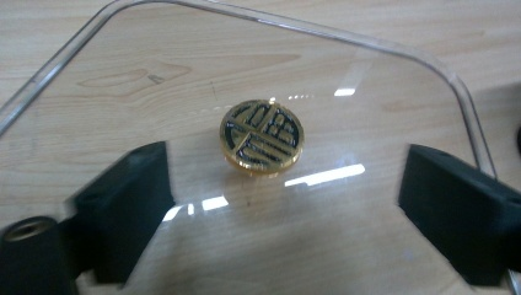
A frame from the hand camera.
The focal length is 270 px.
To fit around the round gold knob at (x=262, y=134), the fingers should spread 0.032 m.
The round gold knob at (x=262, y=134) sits 0.103 m from the camera.
